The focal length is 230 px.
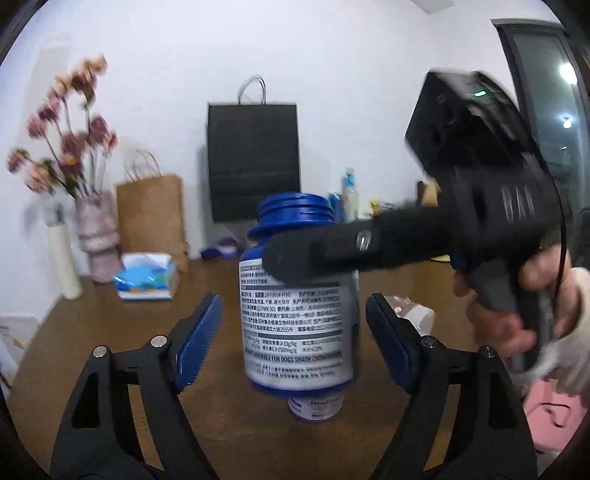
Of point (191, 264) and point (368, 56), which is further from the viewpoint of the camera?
point (368, 56)

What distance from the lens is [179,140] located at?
56.7 centimetres

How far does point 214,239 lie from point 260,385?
0.658 meters

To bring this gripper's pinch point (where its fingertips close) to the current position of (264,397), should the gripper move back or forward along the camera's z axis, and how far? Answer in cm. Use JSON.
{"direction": "forward", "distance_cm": 8.7}

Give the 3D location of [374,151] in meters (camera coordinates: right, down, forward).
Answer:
(0.359, -0.372, 0.910)

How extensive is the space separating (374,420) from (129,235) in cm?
67.1

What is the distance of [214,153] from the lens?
0.530 metres

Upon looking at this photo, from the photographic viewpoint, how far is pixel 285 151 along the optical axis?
59.4 cm

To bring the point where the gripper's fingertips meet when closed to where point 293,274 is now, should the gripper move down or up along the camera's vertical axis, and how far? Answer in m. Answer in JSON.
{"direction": "up", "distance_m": 0.020}

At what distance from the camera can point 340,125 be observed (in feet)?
2.630

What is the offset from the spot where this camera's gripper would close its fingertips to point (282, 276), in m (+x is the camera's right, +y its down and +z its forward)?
(-0.004, -0.020, -0.046)

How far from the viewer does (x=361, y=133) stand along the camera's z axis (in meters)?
0.856

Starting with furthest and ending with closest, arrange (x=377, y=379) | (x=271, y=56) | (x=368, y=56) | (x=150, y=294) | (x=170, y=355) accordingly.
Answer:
1. (x=368, y=56)
2. (x=271, y=56)
3. (x=150, y=294)
4. (x=377, y=379)
5. (x=170, y=355)

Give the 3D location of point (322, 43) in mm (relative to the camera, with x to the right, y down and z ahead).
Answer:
(119, -778, 671)

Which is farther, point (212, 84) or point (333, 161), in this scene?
point (333, 161)

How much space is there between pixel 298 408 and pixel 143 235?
1.849 ft

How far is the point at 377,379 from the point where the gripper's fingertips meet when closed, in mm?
212

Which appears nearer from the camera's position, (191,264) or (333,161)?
(191,264)

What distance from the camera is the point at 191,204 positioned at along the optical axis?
633 millimetres

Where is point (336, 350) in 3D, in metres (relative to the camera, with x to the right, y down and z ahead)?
(0.018, 0.050, 0.088)

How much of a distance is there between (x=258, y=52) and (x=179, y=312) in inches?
31.84

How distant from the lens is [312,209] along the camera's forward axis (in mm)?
114

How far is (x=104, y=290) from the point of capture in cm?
41.7

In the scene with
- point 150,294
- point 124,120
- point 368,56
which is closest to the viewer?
point 150,294

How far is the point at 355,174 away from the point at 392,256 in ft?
2.906

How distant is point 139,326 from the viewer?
0.318 m

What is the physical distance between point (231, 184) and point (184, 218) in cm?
19.8
